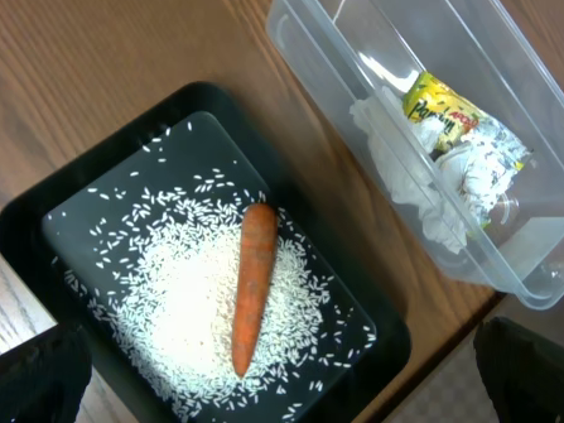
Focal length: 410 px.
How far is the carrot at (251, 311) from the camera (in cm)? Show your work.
Actual size ≈ 12.8 cm
Opposite edges: (246, 371), (262, 203)
Size in the image = sqrt((262 - 246)^2 + (371 - 203)^2) = 169 px
Distance = focal length * actual size / size in the image = 410 * 12.8 / 169 = 31.1 cm
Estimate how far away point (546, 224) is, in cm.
36.0
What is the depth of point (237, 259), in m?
0.329
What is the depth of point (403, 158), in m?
0.297
